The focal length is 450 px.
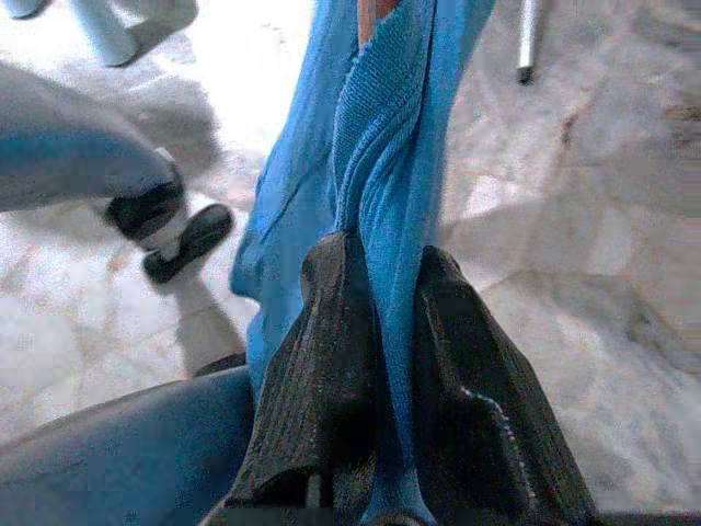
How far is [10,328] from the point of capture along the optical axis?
779mm

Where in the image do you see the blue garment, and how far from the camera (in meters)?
[385,110], 0.080 meters

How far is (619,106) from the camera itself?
94.8 cm

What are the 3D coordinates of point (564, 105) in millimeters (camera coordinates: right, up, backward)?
(452, 323, -938)

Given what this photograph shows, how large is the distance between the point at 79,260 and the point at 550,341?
885mm

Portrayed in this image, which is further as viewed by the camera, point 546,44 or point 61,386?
point 546,44

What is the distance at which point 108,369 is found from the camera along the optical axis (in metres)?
0.767

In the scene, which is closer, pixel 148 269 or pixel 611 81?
pixel 148 269

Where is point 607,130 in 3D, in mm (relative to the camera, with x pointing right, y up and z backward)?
(541, 268, -934)

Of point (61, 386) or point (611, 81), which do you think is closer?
point (61, 386)

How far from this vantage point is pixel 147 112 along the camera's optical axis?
34.24 inches

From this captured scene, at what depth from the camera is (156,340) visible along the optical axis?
0.781 m

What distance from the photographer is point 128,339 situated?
0.779 m

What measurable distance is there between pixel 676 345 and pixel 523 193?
0.414 metres

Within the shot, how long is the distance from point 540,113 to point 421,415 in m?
1.003

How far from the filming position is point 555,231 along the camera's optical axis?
0.881 metres

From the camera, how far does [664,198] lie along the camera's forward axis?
3.006 ft

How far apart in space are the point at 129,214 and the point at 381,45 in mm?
443
